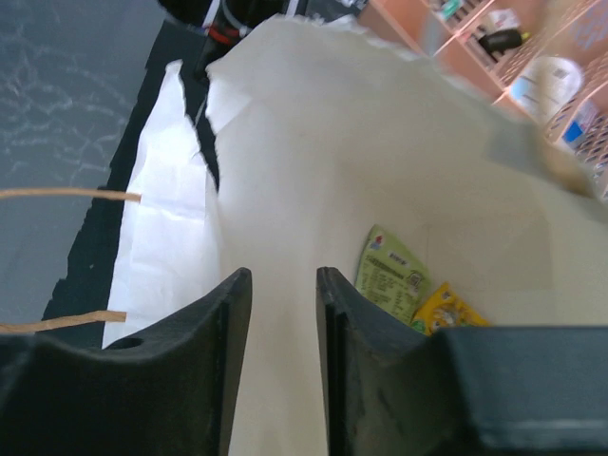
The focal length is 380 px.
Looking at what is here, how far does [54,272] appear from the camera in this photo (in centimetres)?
28.0

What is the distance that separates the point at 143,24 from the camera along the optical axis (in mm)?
359

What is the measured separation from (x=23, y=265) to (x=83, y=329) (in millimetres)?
65

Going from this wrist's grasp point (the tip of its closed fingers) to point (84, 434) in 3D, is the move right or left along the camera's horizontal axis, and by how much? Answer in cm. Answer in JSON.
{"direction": "left", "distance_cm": 1.8}

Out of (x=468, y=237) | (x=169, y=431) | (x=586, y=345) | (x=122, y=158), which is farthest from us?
(x=468, y=237)

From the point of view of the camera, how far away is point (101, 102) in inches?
12.82

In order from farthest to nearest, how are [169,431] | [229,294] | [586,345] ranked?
[229,294] > [169,431] > [586,345]

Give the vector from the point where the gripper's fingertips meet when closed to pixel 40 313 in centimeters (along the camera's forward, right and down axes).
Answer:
(12.1, -18.5, 4.4)

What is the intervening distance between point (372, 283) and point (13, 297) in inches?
11.26

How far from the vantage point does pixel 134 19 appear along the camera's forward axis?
0.357 meters

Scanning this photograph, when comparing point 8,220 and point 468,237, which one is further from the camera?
point 468,237

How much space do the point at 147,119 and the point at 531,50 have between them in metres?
0.503

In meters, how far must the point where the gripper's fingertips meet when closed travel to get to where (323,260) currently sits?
0.185

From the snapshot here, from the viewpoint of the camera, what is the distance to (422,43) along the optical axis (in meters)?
0.406

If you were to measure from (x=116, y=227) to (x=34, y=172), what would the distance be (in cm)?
7.5

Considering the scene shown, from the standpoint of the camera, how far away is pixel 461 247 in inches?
16.52

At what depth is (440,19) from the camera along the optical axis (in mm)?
383

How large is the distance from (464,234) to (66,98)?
16.17 inches

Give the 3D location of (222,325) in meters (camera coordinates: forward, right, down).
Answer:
(0.101, -0.022, 0.025)

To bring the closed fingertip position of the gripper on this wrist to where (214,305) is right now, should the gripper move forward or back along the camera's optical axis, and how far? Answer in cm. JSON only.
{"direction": "back", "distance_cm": 5.1}

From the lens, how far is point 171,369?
62 mm

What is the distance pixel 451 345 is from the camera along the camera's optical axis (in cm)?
3.3

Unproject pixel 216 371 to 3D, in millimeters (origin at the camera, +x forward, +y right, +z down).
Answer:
(94, -22, 35)

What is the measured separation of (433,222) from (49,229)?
36.6 centimetres

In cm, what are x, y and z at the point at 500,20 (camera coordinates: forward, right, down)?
(54.0, 28.6, -30.9)

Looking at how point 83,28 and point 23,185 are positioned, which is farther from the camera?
point 83,28
